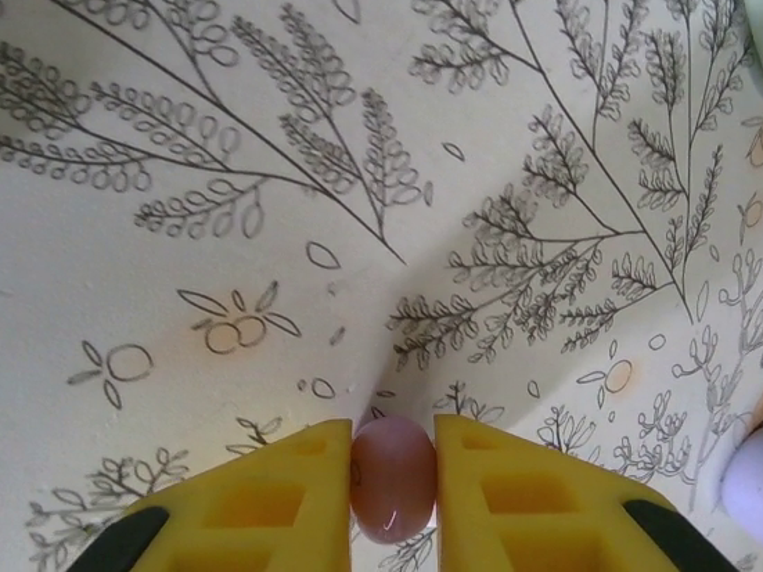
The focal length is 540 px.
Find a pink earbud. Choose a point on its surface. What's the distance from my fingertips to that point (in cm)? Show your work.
Where the fingertips would meet: pixel (393, 445), depth: about 9.3 cm
Pink earbud: pixel (392, 475), depth: about 8.5 cm
Forward = object depth - fingertip depth = 8.5 - 9.3 = -0.8 cm
Right of the fingertips: about 0.0 cm
Down from the fingertips: about 0.2 cm
Distance = sqrt(forward^2 + right^2 + down^2) = sqrt((-0.8)^2 + 0.0^2 + 0.2^2) = 0.8 cm
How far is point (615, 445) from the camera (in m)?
0.139
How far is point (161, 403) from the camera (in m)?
0.078
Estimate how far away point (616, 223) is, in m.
0.113
